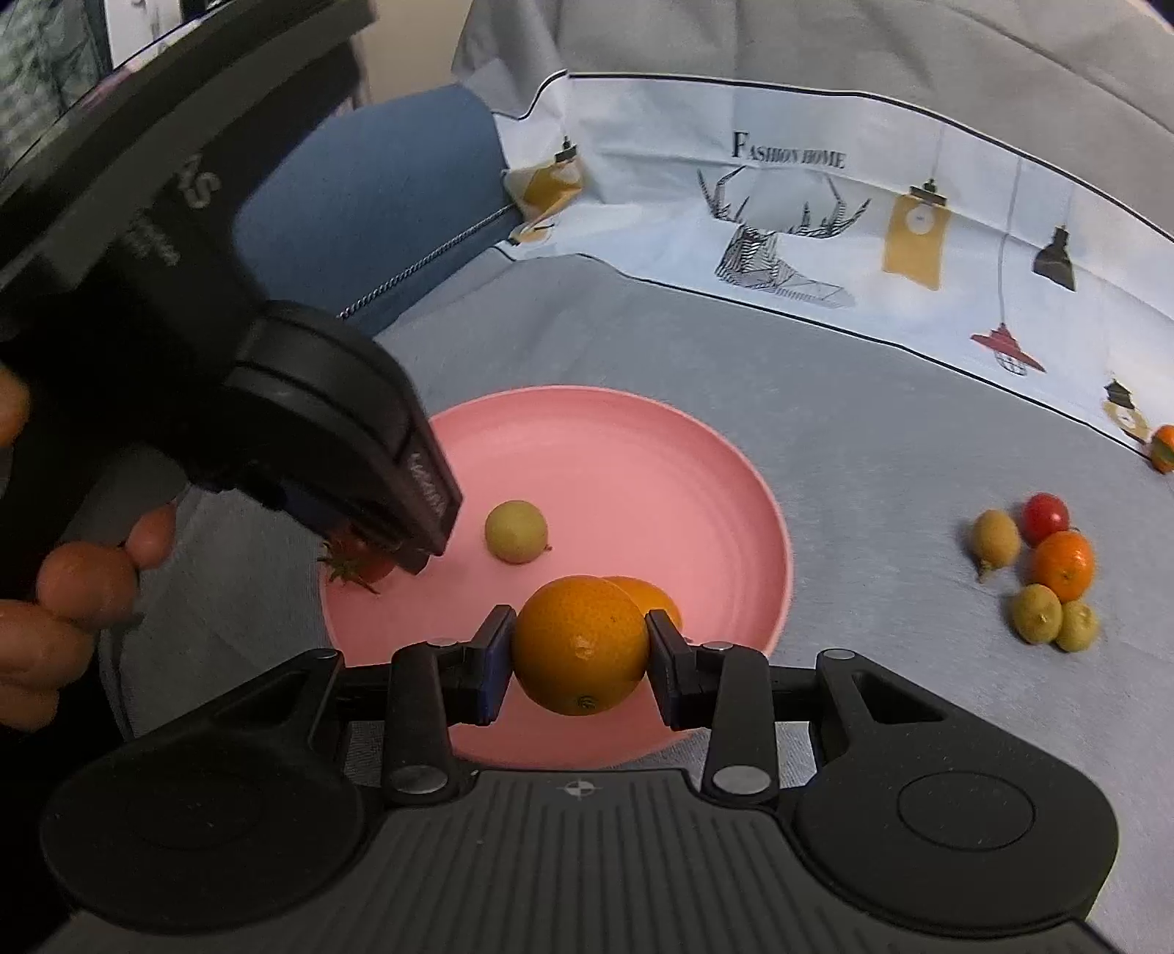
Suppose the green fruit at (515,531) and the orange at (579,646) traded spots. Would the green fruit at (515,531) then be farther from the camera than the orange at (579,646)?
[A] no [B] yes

[A] no

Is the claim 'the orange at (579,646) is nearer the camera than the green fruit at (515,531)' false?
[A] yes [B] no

[B] no

